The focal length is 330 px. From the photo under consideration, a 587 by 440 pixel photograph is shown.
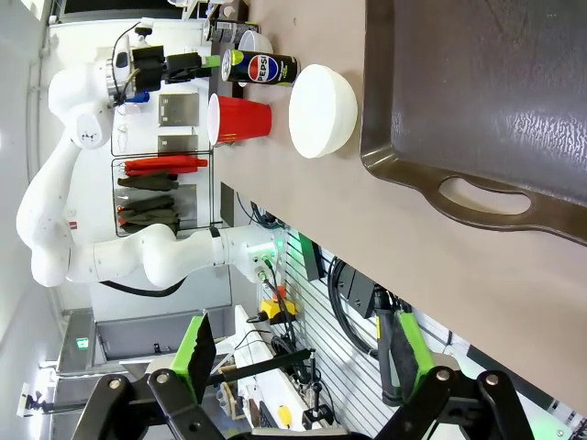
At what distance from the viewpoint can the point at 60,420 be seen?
2.147 metres

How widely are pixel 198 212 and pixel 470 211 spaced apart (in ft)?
13.598

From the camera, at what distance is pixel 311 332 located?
86.1 cm

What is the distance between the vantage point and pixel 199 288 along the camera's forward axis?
4.516m

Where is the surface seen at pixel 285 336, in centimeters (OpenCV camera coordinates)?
(-3.5, 31.6, 92.5)

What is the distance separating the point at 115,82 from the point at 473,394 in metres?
0.652

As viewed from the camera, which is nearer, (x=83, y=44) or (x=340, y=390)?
(x=340, y=390)

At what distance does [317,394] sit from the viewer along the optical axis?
0.746 meters

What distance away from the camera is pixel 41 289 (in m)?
2.938

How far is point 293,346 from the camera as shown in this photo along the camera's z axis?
88.8 centimetres

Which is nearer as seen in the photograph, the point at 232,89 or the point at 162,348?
the point at 232,89

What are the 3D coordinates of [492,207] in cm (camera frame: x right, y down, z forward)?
(15.2, -1.5, 23.0)

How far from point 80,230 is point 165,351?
219.2cm

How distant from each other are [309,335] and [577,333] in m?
0.756

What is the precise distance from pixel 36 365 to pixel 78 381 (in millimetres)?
497

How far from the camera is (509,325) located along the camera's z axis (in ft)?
0.728

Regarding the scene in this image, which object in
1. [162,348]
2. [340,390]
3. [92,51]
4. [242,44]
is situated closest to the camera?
[242,44]

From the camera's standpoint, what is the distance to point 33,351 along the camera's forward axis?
244.4 centimetres

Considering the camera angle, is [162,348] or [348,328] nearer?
[348,328]

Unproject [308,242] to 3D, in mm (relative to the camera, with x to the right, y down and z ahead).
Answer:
(26, 36, 800)

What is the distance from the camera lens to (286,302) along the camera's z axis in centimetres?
93.3

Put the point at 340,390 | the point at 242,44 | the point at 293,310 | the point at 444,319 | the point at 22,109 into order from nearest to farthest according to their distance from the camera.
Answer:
the point at 444,319 < the point at 242,44 < the point at 340,390 < the point at 293,310 < the point at 22,109

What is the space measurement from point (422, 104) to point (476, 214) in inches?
4.89
